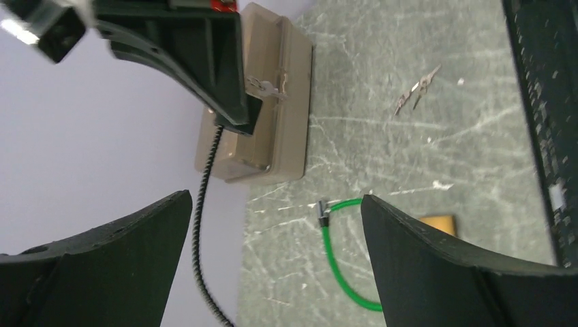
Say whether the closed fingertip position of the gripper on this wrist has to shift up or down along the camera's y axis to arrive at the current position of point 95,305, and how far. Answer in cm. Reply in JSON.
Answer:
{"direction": "down", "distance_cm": 1.9}

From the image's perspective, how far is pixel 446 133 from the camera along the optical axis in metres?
0.486

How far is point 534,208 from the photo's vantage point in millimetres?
376

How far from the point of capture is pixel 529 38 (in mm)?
421

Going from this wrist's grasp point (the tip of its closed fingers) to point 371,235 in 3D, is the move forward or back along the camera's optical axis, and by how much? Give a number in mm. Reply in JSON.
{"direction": "back", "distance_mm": 19}

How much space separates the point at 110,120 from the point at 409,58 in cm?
68.5

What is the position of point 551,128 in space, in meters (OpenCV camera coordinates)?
(0.344, -0.048, 0.380)

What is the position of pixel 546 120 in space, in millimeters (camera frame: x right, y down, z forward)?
(342, -59, 385)

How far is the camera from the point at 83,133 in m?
0.663

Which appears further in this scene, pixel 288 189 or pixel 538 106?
pixel 288 189

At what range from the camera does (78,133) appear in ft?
2.148

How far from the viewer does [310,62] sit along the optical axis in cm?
80.6

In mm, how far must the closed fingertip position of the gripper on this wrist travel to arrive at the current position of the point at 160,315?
70

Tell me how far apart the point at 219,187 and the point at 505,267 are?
836mm

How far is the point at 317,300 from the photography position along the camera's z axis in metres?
0.613

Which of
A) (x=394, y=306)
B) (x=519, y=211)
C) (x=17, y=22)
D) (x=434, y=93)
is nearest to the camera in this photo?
(x=394, y=306)

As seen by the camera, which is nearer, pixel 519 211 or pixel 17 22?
pixel 17 22

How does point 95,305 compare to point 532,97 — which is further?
point 532,97

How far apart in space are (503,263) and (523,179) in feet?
1.374

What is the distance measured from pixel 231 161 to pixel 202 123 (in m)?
0.180

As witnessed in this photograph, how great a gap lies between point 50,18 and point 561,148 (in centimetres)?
54.5

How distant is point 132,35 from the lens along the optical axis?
0.202 metres

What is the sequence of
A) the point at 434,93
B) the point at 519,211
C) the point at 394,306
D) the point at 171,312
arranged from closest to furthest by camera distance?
1. the point at 394,306
2. the point at 519,211
3. the point at 434,93
4. the point at 171,312

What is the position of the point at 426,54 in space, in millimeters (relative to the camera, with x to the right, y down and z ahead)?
(259, -207, 547)

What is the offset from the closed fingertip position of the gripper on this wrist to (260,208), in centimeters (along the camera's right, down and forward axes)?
(-7.5, 10.7, 69.5)

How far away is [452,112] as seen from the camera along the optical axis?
0.484 meters

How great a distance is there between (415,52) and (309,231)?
1.431ft
